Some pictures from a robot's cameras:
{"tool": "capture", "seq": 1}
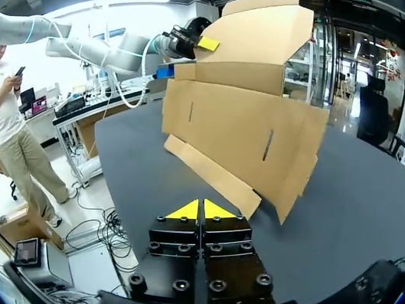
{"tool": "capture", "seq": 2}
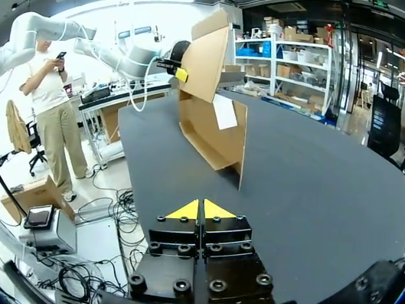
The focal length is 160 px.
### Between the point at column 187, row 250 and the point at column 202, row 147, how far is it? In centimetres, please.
roughly 33 cm

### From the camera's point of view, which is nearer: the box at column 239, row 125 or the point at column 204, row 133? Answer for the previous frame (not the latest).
The box at column 239, row 125 is closer to the camera.

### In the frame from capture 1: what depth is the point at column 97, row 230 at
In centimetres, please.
It's roughly 90 cm from the lens.

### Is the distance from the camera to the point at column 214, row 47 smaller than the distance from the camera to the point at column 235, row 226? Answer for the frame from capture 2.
No

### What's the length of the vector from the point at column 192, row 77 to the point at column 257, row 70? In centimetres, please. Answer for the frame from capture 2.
Straight line: 333 cm.

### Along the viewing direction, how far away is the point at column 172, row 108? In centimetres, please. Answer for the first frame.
It's 37 cm away.

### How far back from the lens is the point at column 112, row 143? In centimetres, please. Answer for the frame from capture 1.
About 43 cm from the camera.

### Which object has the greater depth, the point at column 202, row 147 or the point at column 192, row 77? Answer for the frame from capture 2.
the point at column 202, row 147

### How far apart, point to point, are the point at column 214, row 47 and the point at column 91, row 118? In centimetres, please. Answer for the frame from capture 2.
Roughly 279 cm.

